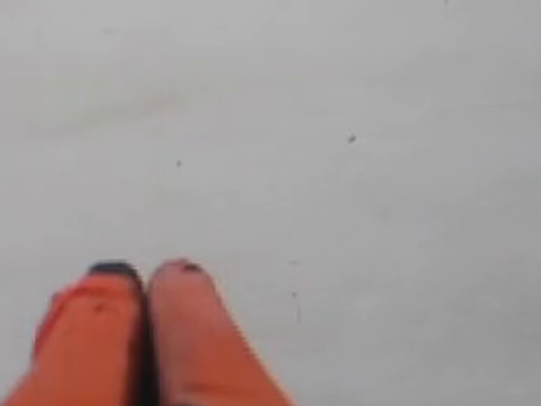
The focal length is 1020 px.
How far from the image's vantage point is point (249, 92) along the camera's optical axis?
0.534 meters

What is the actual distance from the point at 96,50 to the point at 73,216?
15.1 cm

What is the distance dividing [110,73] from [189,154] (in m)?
0.090

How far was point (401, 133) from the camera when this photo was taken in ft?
1.663

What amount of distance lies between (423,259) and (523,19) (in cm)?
23.3

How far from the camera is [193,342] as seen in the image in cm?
9.8

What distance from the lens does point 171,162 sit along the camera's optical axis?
0.480 m

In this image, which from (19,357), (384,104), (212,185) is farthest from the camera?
(384,104)

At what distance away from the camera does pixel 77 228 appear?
437mm

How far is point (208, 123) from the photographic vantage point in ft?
1.664

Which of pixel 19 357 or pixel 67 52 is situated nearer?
pixel 19 357

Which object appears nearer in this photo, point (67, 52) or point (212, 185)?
point (212, 185)

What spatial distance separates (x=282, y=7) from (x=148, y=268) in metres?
0.250

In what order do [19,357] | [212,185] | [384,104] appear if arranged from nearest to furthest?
[19,357] < [212,185] < [384,104]

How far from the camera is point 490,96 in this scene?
0.538 metres

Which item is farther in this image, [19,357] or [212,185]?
[212,185]

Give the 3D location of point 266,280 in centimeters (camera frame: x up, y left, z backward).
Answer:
(-3.1, 0.2, -41.8)

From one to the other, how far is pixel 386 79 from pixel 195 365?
466 mm

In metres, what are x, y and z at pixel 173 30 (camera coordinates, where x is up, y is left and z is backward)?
(0.100, 0.056, -0.587)

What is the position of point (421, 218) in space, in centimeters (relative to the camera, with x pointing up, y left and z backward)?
(-0.6, -6.4, -45.4)

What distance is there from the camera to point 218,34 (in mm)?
584

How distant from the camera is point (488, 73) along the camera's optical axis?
55.8cm

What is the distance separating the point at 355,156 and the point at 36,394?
409 mm
